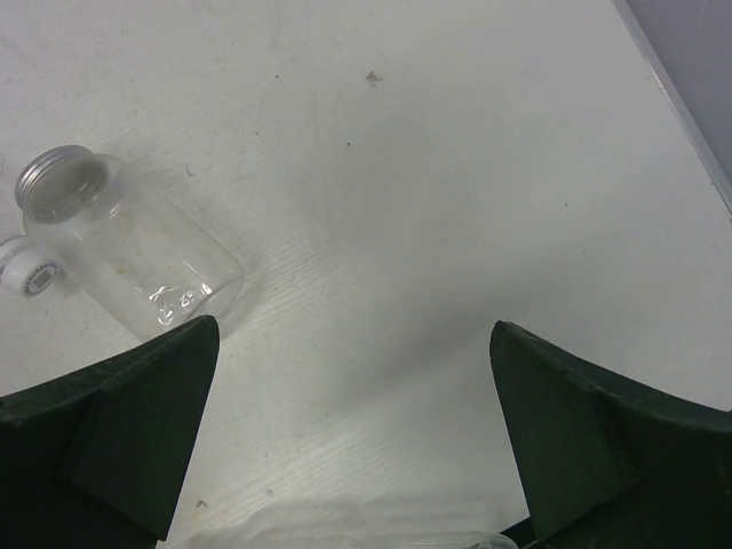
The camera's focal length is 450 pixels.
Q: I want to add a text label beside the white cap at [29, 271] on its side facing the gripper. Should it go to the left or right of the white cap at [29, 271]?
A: right
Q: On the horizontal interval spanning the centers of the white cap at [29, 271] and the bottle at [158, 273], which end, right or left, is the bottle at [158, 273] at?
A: right
